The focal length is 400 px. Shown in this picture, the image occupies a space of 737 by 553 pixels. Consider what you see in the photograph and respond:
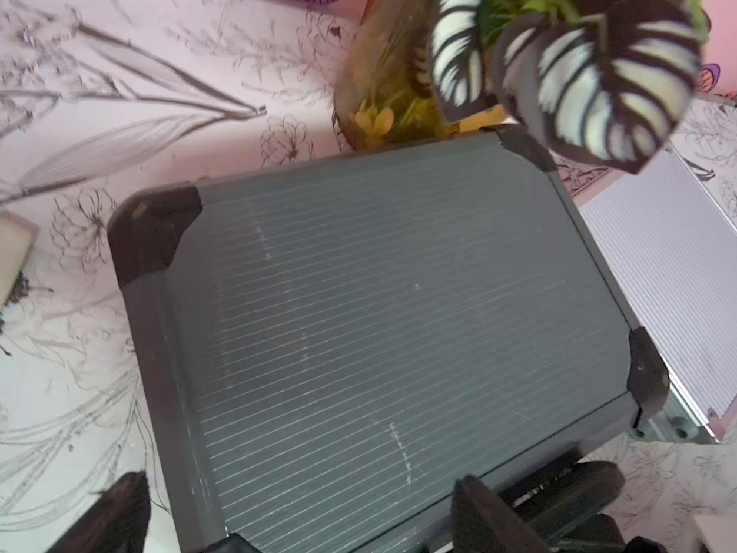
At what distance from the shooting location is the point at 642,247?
1.341ft

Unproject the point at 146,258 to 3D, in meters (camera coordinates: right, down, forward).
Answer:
(-0.113, -0.008, 0.185)

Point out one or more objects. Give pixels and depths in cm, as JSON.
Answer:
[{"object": "smaller silvery-pink case", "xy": [686, 293], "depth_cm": 41.2}]

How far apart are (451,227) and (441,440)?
12.4 cm

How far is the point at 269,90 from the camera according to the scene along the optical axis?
1.212ft

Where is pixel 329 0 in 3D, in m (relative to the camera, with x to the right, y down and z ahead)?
(-0.047, -0.294, 0.447)

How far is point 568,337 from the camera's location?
28.1cm

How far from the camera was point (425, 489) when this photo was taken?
0.21m

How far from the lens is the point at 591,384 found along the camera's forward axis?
0.28m

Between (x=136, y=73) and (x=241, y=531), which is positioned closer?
(x=241, y=531)

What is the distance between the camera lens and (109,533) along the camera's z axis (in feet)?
0.23

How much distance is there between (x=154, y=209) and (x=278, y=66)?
252 millimetres

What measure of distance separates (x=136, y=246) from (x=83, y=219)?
0.423 ft

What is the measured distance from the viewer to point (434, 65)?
208 millimetres

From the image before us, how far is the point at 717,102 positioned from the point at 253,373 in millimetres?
855

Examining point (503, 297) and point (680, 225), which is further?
point (680, 225)

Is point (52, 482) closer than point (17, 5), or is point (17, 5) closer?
point (52, 482)

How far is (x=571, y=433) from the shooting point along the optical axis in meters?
0.26
